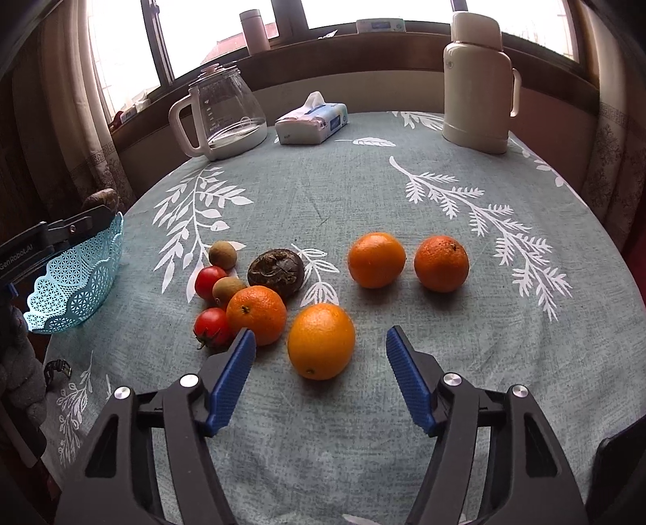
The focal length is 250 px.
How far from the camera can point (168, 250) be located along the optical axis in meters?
0.260

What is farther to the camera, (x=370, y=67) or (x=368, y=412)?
(x=370, y=67)

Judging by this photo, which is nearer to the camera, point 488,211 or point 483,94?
point 488,211

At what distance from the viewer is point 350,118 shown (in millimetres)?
475

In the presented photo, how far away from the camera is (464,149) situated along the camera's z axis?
1.016 ft

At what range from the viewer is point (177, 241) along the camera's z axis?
0.886 ft

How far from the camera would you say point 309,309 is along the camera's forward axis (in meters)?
0.138

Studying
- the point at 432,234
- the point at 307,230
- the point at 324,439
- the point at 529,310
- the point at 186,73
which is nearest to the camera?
the point at 324,439

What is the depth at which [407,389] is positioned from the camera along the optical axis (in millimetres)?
82

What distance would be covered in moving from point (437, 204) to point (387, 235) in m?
0.103

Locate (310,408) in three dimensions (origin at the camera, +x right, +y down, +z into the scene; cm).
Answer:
(-0.6, 7.9, 12.3)

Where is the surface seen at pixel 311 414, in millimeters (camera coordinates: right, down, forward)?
(-5, 82, 120)

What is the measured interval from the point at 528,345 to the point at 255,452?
18.1cm

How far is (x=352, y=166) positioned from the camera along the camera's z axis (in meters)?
0.305

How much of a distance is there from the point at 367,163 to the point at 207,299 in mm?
251

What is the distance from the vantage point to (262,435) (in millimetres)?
114

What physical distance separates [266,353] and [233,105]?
484 millimetres
